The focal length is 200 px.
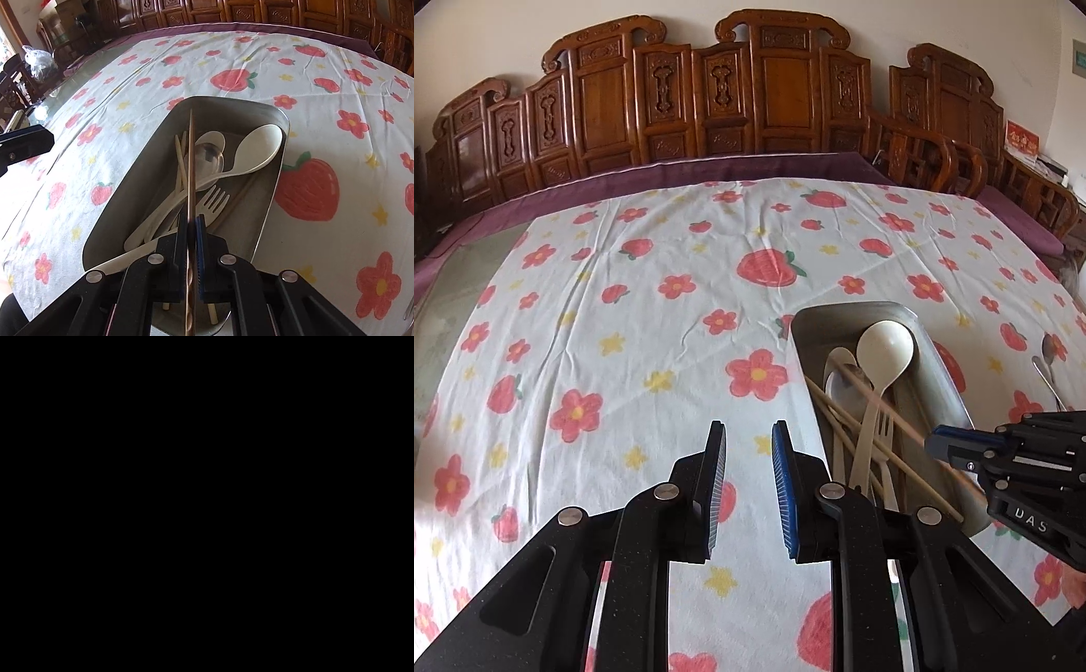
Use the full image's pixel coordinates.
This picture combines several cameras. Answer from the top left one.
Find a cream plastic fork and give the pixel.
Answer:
(208, 212)

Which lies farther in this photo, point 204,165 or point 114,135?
point 114,135

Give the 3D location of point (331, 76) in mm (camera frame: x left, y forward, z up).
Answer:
(-241, 292, 174)

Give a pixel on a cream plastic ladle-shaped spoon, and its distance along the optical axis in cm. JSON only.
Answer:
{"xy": [259, 148], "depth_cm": 19.4}

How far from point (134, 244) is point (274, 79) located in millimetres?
321

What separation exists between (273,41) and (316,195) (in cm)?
43.3

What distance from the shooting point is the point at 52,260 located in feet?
0.569

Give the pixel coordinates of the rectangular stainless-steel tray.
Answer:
(272,199)

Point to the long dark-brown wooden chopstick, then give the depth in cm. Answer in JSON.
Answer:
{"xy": [190, 161], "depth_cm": 15.2}

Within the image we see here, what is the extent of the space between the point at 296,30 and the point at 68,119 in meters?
1.035

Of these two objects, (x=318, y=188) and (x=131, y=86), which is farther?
(x=131, y=86)

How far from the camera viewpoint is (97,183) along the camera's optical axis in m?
0.234

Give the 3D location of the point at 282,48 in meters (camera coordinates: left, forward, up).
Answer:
(-0.182, 0.380, 0.281)

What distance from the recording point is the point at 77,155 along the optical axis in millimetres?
279

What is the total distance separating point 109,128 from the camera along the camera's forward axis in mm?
302

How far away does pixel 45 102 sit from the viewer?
20.60 inches

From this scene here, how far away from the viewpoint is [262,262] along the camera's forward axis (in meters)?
0.151

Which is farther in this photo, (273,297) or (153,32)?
(153,32)

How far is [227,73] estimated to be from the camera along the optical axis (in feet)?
1.091

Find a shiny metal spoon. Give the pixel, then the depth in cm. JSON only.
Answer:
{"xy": [208, 158], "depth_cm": 19.5}

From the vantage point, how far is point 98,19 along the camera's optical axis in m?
1.228

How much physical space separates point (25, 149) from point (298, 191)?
9.38 inches
